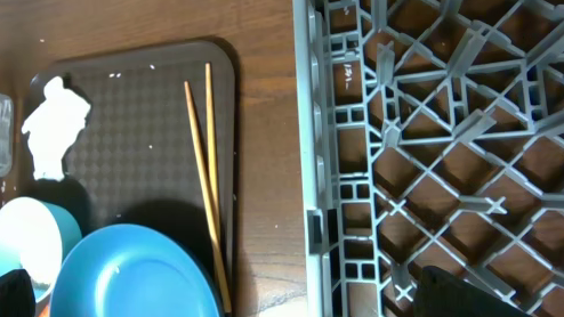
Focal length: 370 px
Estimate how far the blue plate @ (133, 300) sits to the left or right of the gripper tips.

10.5 centimetres left.

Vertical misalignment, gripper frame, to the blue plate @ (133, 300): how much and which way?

23.5 centimetres down.

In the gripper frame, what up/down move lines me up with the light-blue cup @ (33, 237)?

20.3 centimetres down.

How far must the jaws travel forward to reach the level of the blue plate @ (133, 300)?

About 23.5 centimetres.

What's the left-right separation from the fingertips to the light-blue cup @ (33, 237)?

24.3 centimetres left.

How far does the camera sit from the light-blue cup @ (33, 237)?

About 45.9 centimetres.

